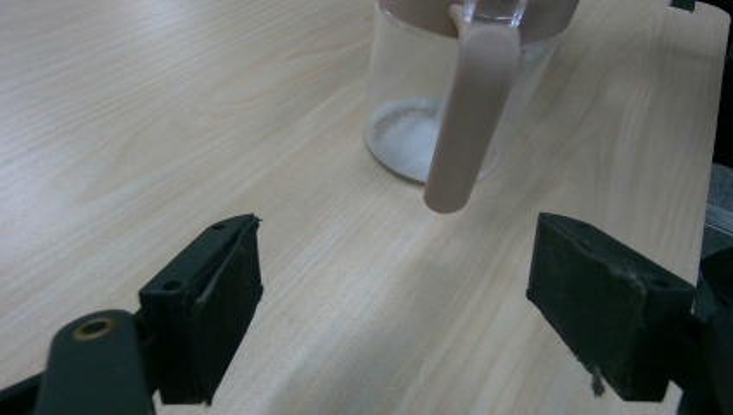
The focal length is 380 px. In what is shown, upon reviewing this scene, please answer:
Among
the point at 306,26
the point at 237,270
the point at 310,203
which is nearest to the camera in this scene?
the point at 237,270

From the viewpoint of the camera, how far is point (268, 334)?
137 mm

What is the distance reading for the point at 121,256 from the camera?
6.02 inches

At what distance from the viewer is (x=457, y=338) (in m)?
0.141

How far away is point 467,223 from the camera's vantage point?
0.580ft

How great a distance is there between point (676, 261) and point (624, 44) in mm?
232

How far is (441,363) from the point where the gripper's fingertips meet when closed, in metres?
0.056

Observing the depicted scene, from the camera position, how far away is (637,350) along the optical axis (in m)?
0.065

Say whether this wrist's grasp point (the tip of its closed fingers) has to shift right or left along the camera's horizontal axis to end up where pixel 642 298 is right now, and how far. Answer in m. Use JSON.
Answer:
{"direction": "right", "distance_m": 0.037}

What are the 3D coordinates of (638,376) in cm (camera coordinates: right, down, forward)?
(4.8, 3.0, 6.6)

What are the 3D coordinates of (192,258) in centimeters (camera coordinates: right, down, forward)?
(-3.5, 1.0, 7.4)

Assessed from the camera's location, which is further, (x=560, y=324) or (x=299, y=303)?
(x=299, y=303)

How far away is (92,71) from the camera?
235 mm

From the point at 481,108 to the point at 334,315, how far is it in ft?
0.298

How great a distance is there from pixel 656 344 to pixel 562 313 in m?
0.022

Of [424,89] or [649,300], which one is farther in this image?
[424,89]

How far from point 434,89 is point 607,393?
12.9 centimetres

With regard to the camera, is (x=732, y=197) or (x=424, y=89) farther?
(x=732, y=197)

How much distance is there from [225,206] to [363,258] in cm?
6.9

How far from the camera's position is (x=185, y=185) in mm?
180

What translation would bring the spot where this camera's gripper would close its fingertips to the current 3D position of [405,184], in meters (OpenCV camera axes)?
(0.010, -0.020, 0.078)

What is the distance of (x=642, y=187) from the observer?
0.202 m

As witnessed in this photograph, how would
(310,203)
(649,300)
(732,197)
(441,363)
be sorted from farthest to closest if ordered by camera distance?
(732,197)
(310,203)
(441,363)
(649,300)

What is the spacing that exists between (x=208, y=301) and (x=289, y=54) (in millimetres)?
235

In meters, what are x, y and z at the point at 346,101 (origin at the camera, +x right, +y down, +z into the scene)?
(-0.013, -0.067, 0.234)

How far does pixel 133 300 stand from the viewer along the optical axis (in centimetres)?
14.2

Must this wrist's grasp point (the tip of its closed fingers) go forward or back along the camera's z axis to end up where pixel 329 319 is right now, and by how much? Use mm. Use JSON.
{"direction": "forward", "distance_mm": 29}
